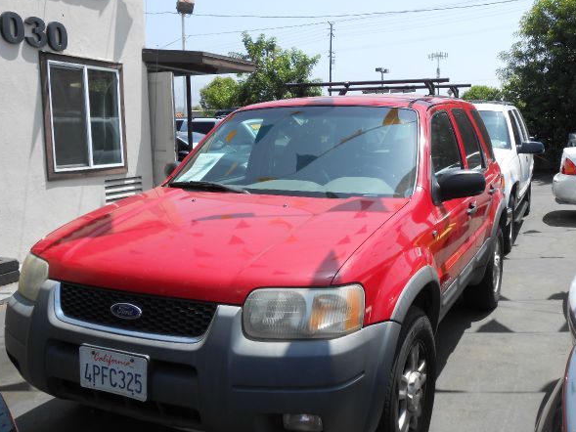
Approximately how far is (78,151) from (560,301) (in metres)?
6.29

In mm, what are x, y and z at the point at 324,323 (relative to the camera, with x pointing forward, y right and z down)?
(2510, 145, 429)

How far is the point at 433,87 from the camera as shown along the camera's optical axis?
245 inches

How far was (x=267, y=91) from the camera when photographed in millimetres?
27522

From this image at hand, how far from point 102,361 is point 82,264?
460 mm

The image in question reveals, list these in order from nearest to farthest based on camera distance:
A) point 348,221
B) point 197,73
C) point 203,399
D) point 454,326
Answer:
point 203,399, point 348,221, point 454,326, point 197,73

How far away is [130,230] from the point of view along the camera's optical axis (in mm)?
3109

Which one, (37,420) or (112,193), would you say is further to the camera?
(112,193)

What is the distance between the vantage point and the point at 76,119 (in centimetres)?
853

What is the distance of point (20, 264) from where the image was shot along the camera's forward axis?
24.6 ft

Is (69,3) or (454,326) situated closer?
(454,326)

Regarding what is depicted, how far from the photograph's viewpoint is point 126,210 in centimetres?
349

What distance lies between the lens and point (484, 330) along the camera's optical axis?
5145mm

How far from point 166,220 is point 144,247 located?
14.6 inches

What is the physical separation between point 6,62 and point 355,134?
5.24 meters

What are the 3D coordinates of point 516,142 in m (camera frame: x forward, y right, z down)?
(9.46, 3.44, -1.11)

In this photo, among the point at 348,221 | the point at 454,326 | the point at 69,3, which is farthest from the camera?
the point at 69,3

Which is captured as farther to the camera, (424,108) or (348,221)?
(424,108)

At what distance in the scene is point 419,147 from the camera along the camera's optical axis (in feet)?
12.4

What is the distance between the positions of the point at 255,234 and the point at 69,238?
97cm

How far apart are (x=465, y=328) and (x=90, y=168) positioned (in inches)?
223

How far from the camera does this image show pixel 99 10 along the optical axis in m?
8.77

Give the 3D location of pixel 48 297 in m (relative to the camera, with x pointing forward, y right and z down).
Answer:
(2.85, -1.09, 0.37)
